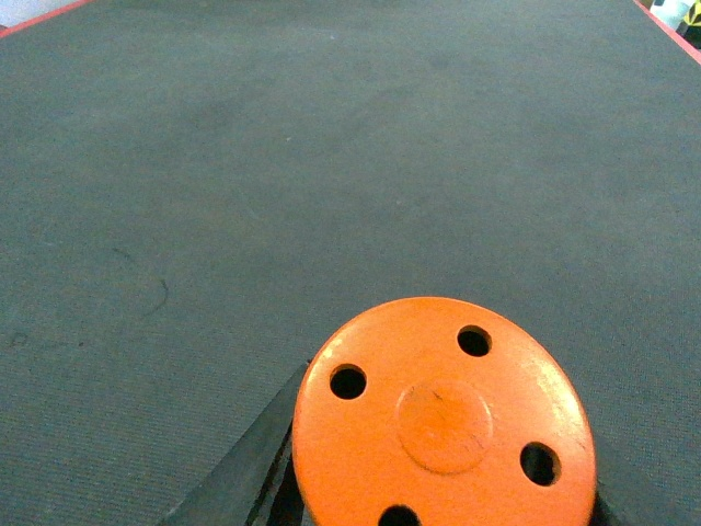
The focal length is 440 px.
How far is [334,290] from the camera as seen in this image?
1.119 feet

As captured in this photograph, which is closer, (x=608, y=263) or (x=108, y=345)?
(x=108, y=345)

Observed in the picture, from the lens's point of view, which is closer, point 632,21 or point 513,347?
point 513,347

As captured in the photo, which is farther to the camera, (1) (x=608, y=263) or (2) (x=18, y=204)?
(2) (x=18, y=204)

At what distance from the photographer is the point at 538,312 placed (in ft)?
1.068

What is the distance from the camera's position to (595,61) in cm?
74.2

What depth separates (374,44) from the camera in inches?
31.25

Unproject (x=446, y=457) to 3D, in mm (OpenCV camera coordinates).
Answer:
(12, 27, 63)

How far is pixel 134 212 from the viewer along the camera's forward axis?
1.365ft

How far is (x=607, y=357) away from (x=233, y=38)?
2.711 feet

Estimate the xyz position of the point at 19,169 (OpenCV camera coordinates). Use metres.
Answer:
(-0.374, -0.112, 0.472)

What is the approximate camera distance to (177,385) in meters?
0.280

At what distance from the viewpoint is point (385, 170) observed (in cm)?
47.4

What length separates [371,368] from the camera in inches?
2.72

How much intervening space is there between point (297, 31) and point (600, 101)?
0.569 meters

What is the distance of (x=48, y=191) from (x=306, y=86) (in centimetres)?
37.2

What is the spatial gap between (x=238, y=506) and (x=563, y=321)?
309mm
